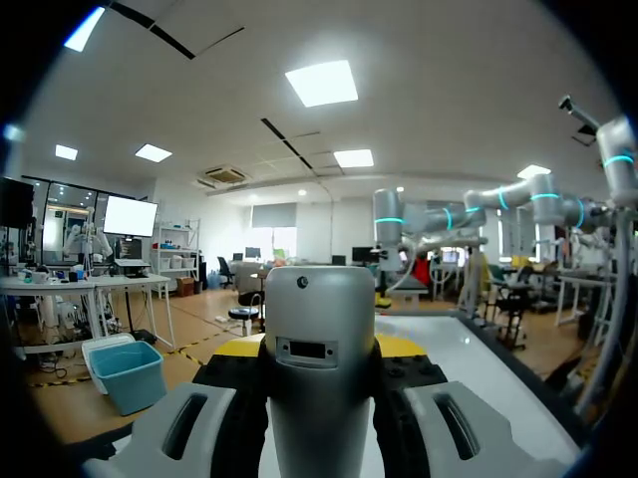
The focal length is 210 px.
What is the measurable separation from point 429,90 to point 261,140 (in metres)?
2.33

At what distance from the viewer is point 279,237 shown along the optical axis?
18.312 ft

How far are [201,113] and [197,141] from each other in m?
0.79

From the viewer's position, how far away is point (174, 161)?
9.689 ft

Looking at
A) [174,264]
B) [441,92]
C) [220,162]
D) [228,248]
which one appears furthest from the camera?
[228,248]

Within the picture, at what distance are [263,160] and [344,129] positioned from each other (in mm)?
1640

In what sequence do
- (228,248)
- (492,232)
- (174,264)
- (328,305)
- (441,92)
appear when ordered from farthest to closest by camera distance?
1. (228,248)
2. (492,232)
3. (174,264)
4. (441,92)
5. (328,305)

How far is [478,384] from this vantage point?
259 mm

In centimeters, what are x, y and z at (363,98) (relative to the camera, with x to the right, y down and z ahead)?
(42.0, -158.7, 182.8)

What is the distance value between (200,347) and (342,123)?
3093mm

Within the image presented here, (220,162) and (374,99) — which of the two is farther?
(220,162)

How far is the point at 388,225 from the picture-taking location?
0.69m

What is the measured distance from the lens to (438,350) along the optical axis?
0.46 metres

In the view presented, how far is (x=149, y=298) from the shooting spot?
5.308 ft

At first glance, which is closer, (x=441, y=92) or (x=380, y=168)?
(x=441, y=92)

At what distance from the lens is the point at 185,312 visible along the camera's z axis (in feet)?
8.95

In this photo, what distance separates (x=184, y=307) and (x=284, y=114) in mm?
3361

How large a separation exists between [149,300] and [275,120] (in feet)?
8.45

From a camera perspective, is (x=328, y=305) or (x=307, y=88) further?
(x=307, y=88)

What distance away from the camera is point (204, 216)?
16.127 ft

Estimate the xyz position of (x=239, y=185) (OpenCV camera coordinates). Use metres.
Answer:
(-2.017, -1.450, 4.635)

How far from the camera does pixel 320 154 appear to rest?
10.760 ft

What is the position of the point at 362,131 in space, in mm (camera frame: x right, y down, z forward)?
(519, -1552, 2535)
